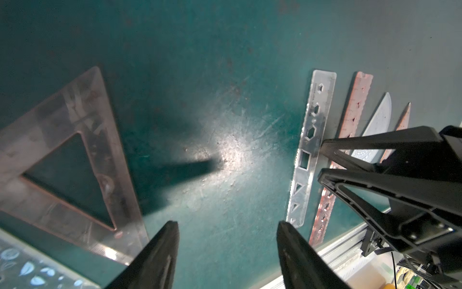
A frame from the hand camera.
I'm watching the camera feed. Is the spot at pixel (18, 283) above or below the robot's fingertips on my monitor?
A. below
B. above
A.
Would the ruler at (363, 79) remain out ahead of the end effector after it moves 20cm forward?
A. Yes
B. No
B.
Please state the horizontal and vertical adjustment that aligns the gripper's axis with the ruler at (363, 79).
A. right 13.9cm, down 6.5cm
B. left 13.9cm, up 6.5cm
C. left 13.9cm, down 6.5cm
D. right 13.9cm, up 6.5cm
D.
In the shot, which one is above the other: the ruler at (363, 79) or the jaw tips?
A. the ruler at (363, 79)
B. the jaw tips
A.
